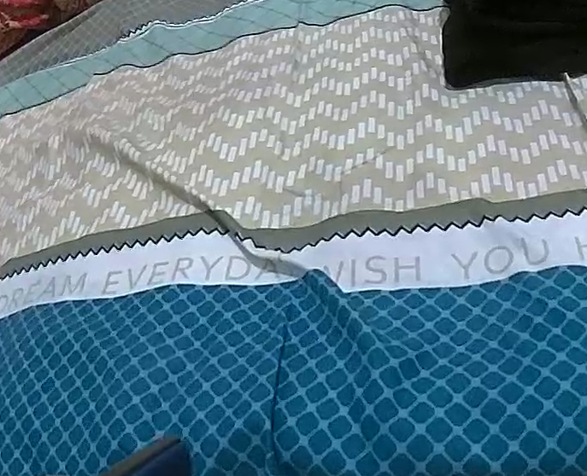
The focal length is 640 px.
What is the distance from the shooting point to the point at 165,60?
61.2 centimetres

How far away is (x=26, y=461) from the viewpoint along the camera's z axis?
321 millimetres

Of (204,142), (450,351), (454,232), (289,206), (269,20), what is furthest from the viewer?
(269,20)

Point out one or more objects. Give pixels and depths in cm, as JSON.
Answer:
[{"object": "patterned sheet", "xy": [384, 153], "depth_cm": 41.0}]

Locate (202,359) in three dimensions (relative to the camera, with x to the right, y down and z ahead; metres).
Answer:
(-0.049, 0.063, 0.330)

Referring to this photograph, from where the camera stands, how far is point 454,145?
39.9 centimetres

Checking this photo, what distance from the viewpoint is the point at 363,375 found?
28.4 centimetres

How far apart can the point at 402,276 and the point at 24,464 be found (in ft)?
0.776

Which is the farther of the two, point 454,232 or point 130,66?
point 130,66

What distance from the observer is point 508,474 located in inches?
9.39

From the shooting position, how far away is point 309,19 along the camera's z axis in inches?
22.84

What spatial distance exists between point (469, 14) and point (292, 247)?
206 mm

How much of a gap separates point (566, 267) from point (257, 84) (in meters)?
0.306

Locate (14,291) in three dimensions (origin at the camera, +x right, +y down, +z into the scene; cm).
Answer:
(-20.6, 3.5, 43.4)

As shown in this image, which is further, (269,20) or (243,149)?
(269,20)

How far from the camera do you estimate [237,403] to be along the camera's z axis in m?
0.294

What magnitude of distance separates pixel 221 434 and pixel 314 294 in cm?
9.3

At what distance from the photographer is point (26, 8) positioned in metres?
0.791
